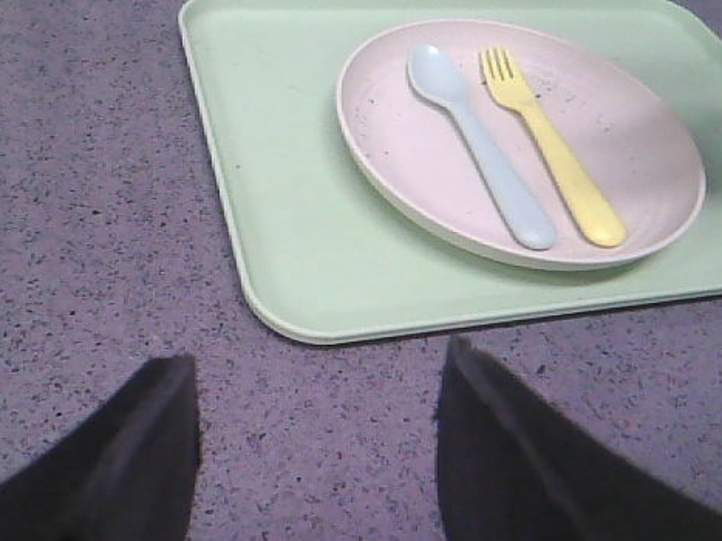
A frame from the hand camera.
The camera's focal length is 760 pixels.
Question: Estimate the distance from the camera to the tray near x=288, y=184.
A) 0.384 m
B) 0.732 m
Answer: A

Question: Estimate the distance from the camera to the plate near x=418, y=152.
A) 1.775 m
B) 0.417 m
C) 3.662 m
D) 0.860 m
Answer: B

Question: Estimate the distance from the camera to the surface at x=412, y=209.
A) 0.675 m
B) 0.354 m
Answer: B

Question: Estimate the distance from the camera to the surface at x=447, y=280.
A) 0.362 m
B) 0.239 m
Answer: A

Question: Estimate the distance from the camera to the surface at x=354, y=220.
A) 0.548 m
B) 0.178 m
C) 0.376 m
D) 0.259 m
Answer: C

